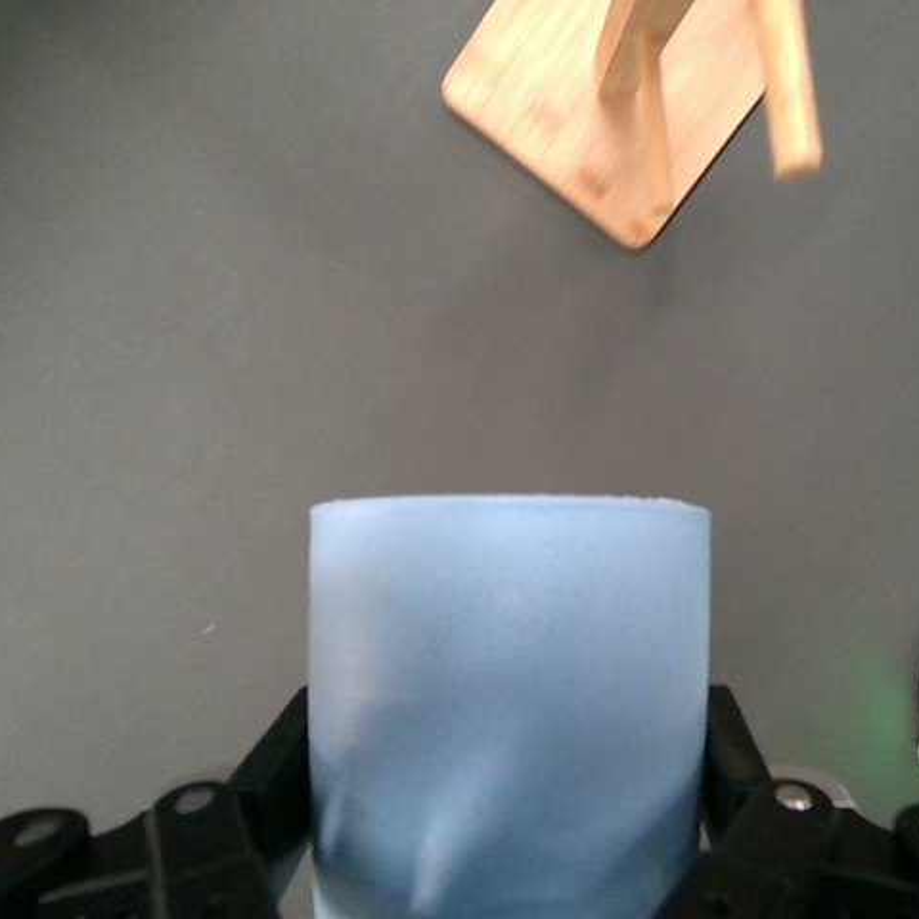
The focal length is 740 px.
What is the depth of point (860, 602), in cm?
56.2
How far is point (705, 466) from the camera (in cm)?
53.0
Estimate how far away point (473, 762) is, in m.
0.11
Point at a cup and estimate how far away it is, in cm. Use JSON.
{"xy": [512, 642], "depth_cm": 10.9}
